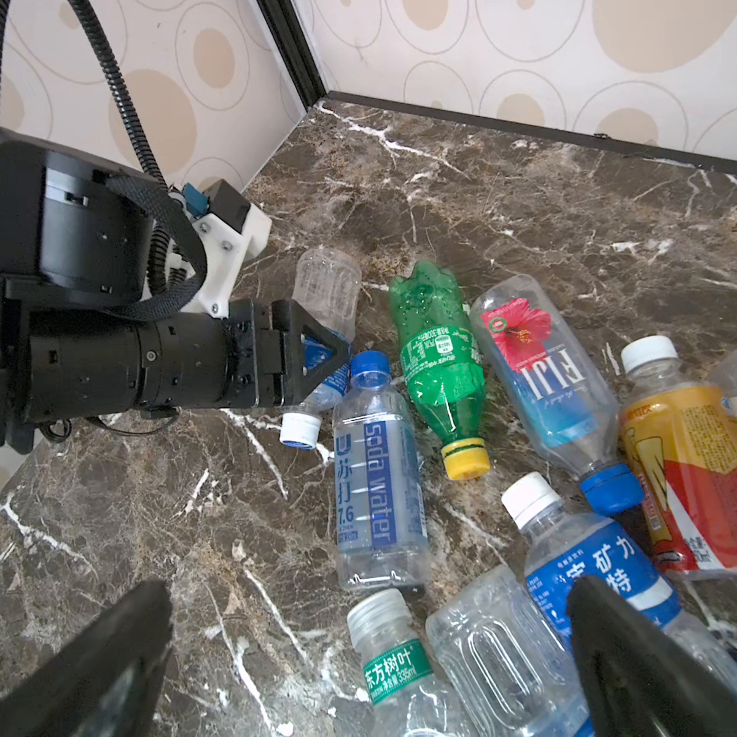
### To drag the Fiji bottle at (545, 376) toward the centre of the photo, which way should it be pulled, right or left?
Left

### To centre the Fiji bottle at (545, 376) in view, should the wrist camera pan left or right?
Right

